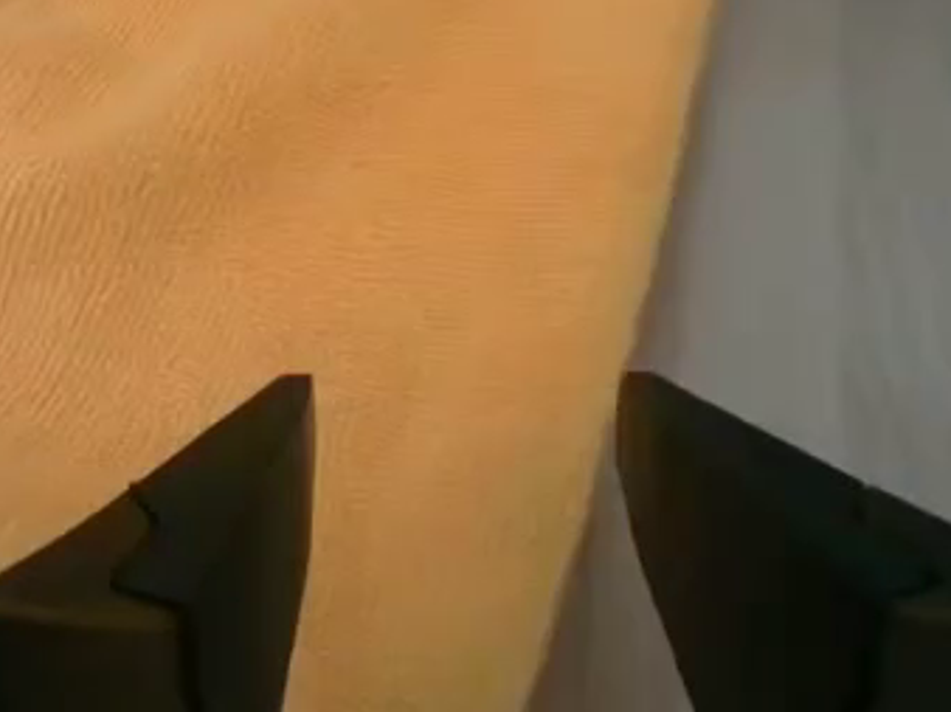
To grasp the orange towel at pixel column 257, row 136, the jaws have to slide left.
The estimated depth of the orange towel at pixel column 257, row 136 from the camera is 17.4 centimetres.
